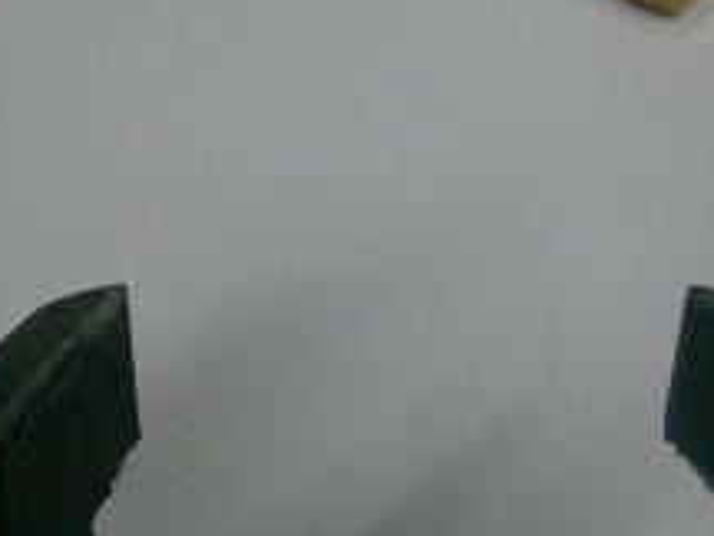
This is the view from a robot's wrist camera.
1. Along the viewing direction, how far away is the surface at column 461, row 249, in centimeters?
About 20.7 centimeters
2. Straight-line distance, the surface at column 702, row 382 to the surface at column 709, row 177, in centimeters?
About 16.2 centimeters
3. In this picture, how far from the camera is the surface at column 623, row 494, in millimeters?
About 171 millimeters
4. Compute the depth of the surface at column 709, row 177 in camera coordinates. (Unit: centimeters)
About 23.0 centimeters
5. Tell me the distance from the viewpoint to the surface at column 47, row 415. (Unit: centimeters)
About 7.2 centimeters
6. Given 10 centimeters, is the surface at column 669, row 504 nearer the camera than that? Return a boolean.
False
